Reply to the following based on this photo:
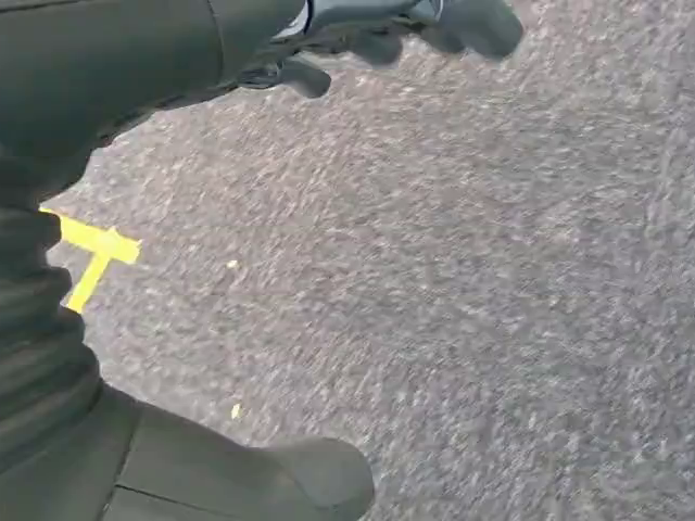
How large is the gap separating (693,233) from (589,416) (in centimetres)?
17.0

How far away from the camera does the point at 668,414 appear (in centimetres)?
34.1

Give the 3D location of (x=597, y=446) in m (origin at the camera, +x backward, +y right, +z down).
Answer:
(-0.353, 0.199, 0.148)

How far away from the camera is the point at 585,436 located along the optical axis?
356 millimetres

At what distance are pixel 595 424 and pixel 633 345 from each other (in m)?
0.070

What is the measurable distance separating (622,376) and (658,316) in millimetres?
56

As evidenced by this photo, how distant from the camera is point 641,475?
13.43 inches

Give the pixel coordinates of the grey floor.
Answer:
(519, 303)

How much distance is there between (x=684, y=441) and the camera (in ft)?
1.100

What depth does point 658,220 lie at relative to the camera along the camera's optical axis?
364 mm

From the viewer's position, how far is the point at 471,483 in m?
0.380

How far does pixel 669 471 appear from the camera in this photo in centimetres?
33.6

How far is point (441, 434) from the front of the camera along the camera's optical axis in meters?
0.391

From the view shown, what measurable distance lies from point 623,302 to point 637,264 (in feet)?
0.111

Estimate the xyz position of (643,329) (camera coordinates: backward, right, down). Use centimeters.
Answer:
(-35.5, 23.8, 5.6)
